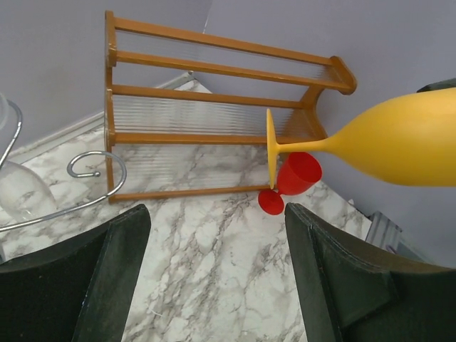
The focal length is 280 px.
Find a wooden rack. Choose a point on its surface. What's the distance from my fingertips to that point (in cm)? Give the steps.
Where the fingertips would meet: at (217, 209), depth ≈ 14.9 cm
Wooden rack: at (303, 126), depth ≈ 72.9 cm
Forward = object depth − fingertip depth = 72.9 − 14.9 = 58.0 cm
Right of the fingertips ≈ 19.7 cm
Down from the fingertips ≈ -14.5 cm
Straight-line distance = √(forward² + right² + down²) = √(58.0² + 19.7² + (-14.5)²) = 62.9 cm
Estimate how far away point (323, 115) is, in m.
0.78
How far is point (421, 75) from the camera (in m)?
0.60
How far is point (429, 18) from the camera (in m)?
0.54
